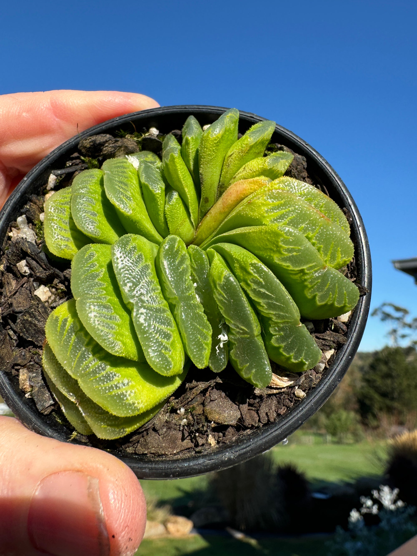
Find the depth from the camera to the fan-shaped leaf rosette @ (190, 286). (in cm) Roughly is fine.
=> ~9cm.
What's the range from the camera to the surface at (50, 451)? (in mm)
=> ~88mm.
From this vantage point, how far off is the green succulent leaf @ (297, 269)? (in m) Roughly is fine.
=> ~0.09m.
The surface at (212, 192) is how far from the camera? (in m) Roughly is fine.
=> ~0.10m.
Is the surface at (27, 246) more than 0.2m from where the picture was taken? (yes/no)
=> No.
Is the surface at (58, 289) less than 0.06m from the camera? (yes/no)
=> No.
